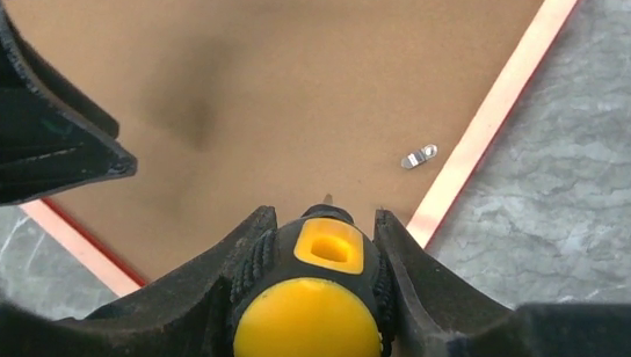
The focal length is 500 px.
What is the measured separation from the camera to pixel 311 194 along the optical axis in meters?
0.329

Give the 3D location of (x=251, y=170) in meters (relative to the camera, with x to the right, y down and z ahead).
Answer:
(-0.043, -0.005, 0.345)

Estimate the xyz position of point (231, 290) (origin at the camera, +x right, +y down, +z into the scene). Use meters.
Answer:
(-0.015, 0.020, 0.094)

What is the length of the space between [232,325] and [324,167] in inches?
9.42

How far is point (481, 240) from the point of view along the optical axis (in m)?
0.300

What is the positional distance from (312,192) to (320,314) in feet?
0.796

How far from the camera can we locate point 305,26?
0.340 meters

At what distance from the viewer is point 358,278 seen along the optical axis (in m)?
0.099

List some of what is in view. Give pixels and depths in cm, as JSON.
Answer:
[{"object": "brown backing board", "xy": [284, 30], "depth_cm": 34.4}, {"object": "yellow-and-black screwdriver handle", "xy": [310, 337], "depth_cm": 8.5}]

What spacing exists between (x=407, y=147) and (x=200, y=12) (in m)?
0.186

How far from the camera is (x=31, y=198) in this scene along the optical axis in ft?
0.901

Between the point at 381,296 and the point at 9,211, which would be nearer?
the point at 381,296

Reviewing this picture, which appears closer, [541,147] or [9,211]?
[541,147]

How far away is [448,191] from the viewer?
292mm

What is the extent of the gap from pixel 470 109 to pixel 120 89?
26.0 cm

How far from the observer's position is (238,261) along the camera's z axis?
0.102m

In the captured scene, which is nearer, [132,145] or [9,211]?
[132,145]

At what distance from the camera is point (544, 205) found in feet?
0.949
